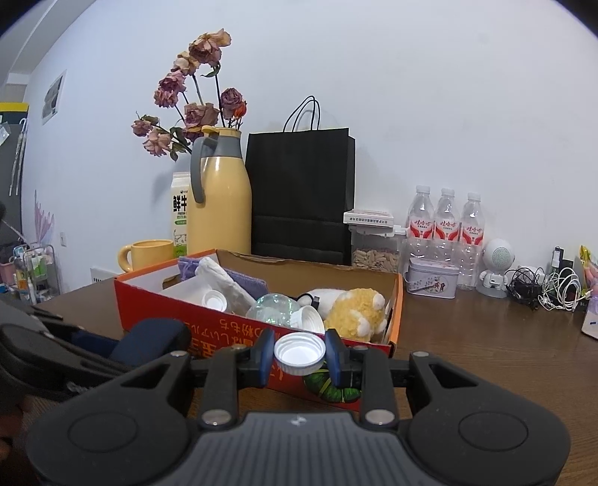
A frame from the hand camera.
the spot at pixel (x=251, y=377) observed depth (metres) ... 0.090
camera distance the spot at pixel (x=157, y=63) minus the spot at pixel (x=518, y=166) (metres) ... 0.252
the spot at pixel (x=95, y=298) distance to camera (metres) ... 0.399
the spot at pixel (x=392, y=231) camera range (metres) ... 0.497
